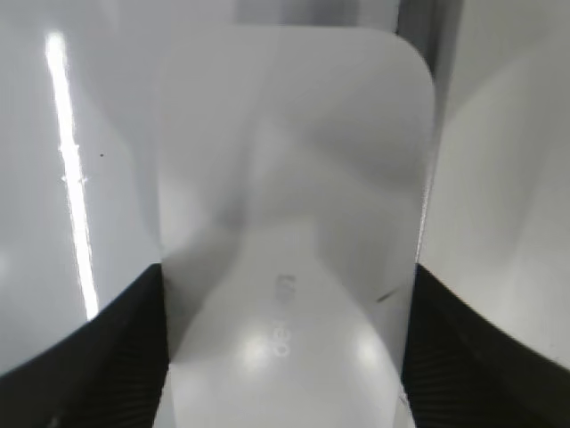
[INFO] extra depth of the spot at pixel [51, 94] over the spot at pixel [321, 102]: 5.6 cm
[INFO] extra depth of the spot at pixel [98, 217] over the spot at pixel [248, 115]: 7.2 cm
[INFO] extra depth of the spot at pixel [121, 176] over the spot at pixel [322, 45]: 6.8 cm
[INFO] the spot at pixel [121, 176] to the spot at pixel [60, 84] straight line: 3.6 cm
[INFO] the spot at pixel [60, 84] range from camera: 14.7 cm
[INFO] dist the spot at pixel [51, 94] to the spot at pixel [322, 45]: 10.5 cm
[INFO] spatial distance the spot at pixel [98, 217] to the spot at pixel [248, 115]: 9.9 cm
